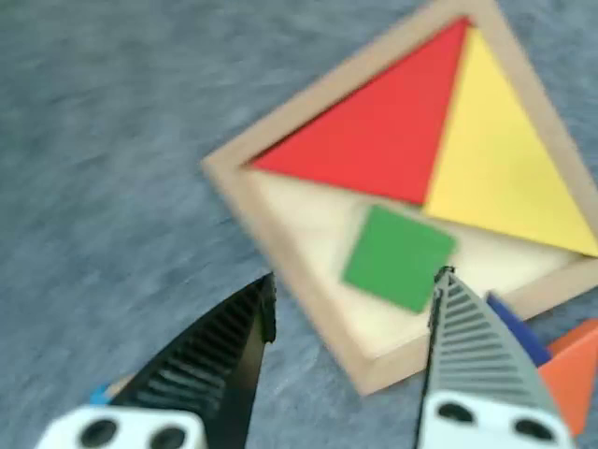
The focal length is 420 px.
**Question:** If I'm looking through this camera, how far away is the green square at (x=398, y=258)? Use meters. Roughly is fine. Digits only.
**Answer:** 0.17

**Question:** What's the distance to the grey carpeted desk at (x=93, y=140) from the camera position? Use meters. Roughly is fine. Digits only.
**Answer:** 0.18

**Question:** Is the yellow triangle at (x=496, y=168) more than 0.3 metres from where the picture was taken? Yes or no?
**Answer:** No

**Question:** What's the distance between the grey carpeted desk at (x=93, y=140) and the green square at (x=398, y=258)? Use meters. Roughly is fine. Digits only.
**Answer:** 0.13

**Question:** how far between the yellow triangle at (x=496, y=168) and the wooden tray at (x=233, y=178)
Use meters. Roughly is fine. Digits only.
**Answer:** 0.10

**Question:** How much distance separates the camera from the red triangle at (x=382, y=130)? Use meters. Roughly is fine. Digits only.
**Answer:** 0.15

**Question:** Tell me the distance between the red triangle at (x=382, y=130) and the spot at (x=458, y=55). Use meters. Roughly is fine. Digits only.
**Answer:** 0.04

